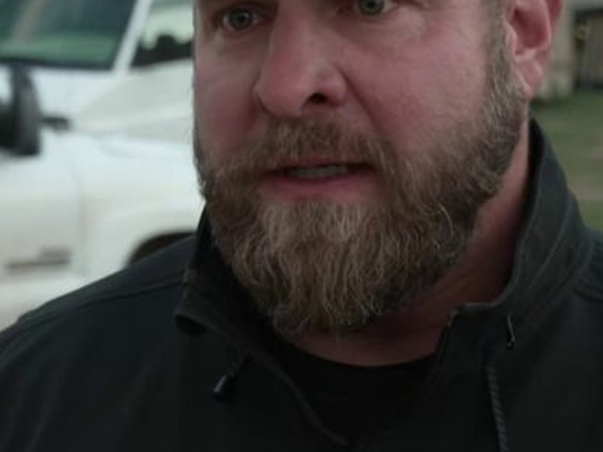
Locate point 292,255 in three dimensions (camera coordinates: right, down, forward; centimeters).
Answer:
(-1, 3, 184)

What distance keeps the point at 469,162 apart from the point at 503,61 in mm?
144

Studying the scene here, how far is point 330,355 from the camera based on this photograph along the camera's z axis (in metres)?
1.93

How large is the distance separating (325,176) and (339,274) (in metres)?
0.11

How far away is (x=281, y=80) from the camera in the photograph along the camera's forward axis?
1807mm

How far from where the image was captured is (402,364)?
1908 millimetres

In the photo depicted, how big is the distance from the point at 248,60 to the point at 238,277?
25 cm

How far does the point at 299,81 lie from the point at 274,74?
4 centimetres

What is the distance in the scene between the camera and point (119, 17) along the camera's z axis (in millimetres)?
10374

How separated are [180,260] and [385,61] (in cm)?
50

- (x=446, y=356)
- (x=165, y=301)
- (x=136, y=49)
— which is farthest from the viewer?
(x=136, y=49)

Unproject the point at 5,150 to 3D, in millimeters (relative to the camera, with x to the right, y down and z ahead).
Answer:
(-1076, -274, 5940)

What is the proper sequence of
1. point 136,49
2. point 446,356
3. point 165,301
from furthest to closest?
point 136,49 > point 165,301 > point 446,356

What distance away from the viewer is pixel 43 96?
10.0 m

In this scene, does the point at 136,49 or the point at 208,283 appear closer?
the point at 208,283

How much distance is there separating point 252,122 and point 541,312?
0.39m

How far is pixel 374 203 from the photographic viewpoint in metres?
1.83

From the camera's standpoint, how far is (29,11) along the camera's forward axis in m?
10.7

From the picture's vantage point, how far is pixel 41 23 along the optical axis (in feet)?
35.0

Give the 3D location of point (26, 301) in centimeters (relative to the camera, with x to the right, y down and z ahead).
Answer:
(-100, 28, 599)

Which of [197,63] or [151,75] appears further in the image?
[151,75]

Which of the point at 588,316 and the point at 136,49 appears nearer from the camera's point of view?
the point at 588,316

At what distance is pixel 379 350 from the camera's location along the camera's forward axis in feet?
6.30
